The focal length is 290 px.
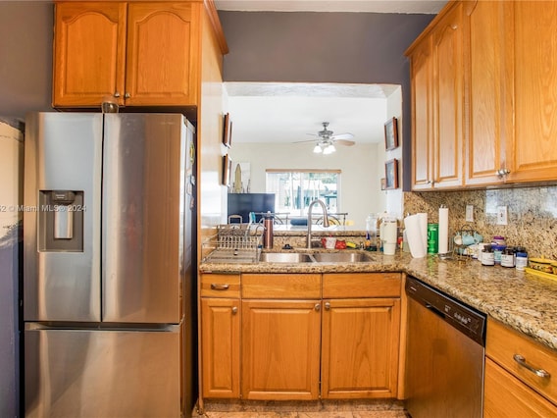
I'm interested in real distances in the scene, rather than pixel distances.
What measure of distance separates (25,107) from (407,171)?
2369 mm

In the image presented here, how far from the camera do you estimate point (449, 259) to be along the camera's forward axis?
1801 mm

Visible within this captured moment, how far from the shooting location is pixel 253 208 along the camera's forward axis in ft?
16.4

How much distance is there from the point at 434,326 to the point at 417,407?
515 mm

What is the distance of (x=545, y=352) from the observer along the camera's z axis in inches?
32.4

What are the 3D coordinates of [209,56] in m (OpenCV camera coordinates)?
(-0.43, -0.94, 1.77)

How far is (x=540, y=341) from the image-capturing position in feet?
2.69

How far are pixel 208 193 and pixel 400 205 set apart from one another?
1.41 meters

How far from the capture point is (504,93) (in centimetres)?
130

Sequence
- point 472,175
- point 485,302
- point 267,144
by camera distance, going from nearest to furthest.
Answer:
point 485,302, point 472,175, point 267,144

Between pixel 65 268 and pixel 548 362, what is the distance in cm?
186

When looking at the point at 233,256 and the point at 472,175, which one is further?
the point at 233,256

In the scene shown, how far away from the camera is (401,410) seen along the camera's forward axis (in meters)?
1.72

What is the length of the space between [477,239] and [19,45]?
9.13ft

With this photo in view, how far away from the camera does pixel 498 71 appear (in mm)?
1326

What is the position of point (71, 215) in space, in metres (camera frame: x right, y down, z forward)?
(-0.99, 0.03, 1.37)

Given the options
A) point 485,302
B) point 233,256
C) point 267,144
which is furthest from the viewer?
point 267,144

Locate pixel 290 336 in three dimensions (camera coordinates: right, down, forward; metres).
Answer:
(0.07, 0.72, 1.63)

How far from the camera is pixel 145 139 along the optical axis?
1380 mm

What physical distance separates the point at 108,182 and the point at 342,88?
5.74ft

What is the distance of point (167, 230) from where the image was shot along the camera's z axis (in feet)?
4.58

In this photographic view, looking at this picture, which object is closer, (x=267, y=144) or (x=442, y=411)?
(x=442, y=411)

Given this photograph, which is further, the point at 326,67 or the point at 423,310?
the point at 326,67
